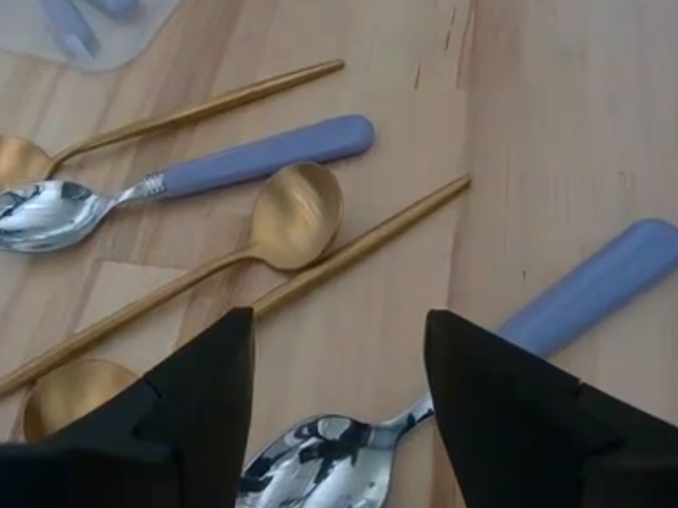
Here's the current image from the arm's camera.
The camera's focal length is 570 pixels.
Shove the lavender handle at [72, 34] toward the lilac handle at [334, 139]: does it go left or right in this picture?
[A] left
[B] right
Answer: B
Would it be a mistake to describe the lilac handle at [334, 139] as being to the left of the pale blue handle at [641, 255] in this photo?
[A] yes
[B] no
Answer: B
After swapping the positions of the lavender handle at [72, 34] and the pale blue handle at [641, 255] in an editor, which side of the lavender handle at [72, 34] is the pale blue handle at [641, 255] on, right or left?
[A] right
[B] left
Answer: B
